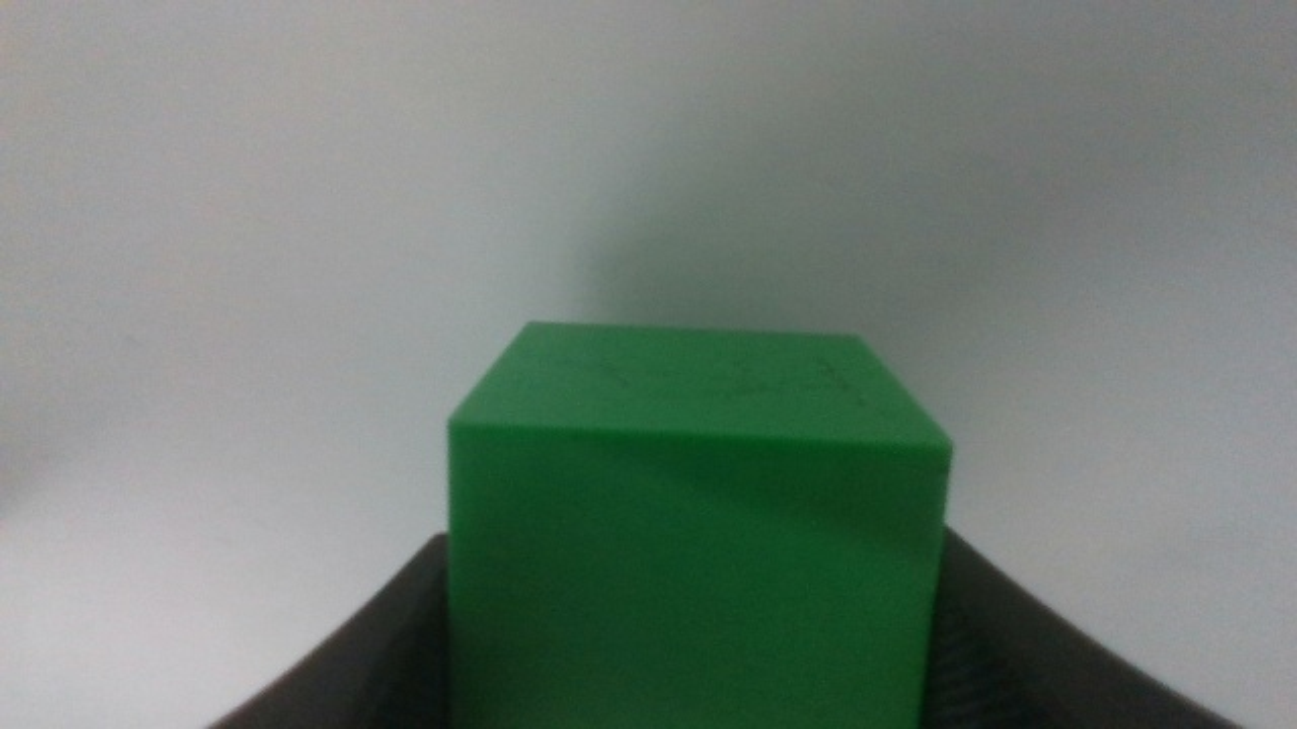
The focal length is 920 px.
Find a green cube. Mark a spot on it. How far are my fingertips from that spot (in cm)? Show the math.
Where the fingertips would meet: at (677, 603), depth ≈ 11.9 cm
Green cube: at (700, 472), depth ≈ 9.6 cm
Ahead = object depth - fingertip depth = 9.6 - 11.9 = -2.3 cm
Right of the fingertips ≈ 0.2 cm
Down from the fingertips ≈ -2.0 cm
Distance = √(ahead² + right² + down²) = √((-2.3)² + 0.2² + (-2.0)²) = 3.1 cm
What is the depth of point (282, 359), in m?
0.157
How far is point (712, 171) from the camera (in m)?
0.147
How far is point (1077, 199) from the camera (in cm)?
14.8
